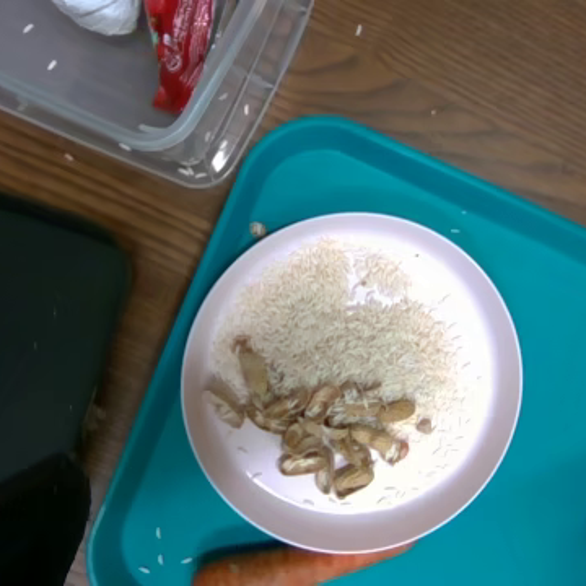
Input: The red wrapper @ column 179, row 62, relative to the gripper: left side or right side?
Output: left
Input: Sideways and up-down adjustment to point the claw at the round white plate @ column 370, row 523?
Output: 17 millimeters to the right and 176 millimeters down
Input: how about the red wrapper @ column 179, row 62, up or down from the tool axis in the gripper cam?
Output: up
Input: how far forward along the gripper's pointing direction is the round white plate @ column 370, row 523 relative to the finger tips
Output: approximately 141 millimeters
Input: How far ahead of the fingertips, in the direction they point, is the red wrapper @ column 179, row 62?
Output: approximately 202 millimeters
